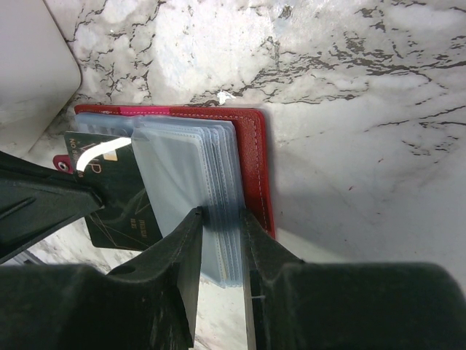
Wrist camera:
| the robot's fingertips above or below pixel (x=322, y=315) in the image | above |
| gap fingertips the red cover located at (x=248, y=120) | 5.1cm |
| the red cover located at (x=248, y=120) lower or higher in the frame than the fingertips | higher |
